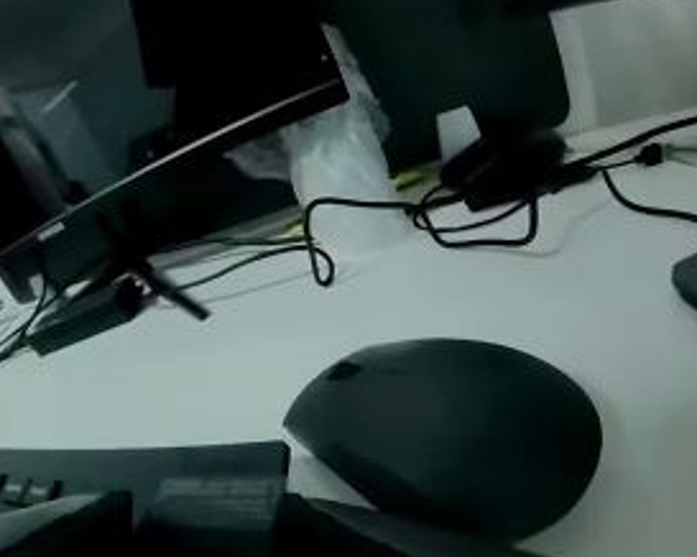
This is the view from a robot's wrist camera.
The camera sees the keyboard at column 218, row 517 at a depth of 9.2 centimeters.
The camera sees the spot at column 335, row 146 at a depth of 28.3 centimeters.
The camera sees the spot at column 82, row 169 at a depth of 28.4 centimeters.
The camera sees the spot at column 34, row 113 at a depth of 25.6 centimeters.
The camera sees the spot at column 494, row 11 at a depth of 31.7 centimeters.
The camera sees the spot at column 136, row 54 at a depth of 24.0 centimeters.
